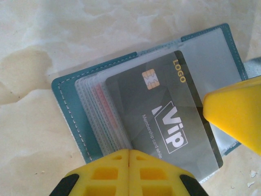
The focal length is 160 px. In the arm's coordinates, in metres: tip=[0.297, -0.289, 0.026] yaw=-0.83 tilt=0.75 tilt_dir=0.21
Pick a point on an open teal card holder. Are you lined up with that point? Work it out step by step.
Open teal card holder: pixel (67, 100)
Spot straight below the gripper: (120, 154)
Gap right in the picture ≈ -0.036 m
Gap up in the picture ≈ 0.033 m
Picture right, in the arm's axes = (cos(yaw), sin(yaw)) = (cos(-0.83), sin(-0.83)) = (0.675, -0.738)
Picture up, in the arm's axes = (-sin(yaw), cos(yaw)) = (0.738, 0.675)
Move = gap right × picture right + gap up × picture up = -0.036 × (0.675, -0.738) + 0.033 × (0.738, 0.675) = (0.000, 0.049) m
New position = tip + move = (0.297, -0.289) + (0.000, 0.049) = (0.297, -0.240) m
Distance to move = √(0.000² + 0.049²) = 0.049 m
Lined up (within 0.02 m)? 0.049 ≥ 0.02, so no
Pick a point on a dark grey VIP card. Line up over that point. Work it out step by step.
Dark grey VIP card: pixel (163, 123)
Spot straight below the gripper: (120, 154)
Gap right in the picture ≈ 0.019 m
Gap up in the picture ≈ 0.021 m
Picture right, in the arm's axes = (cos(yaw), sin(yaw)) = (cos(-0.83), sin(-0.83)) = (0.675, -0.738)
Picture up, in the arm's axes = (-sin(yaw), cos(yaw)) = (0.738, 0.675)
Move = gap right × picture right + gap up × picture up = 0.019 × (0.675, -0.738) + 0.021 × (0.738, 0.675) = (0.028, 0.000) m
New position = tip + move = (0.297, -0.289) + (0.028, 0.000) = (0.325, -0.289) m
Distance to move = √(0.028² + 0.000²) = 0.028 m
Lined up before the move (within 0.02 m)? 0.028 ≥ 0.02, so no
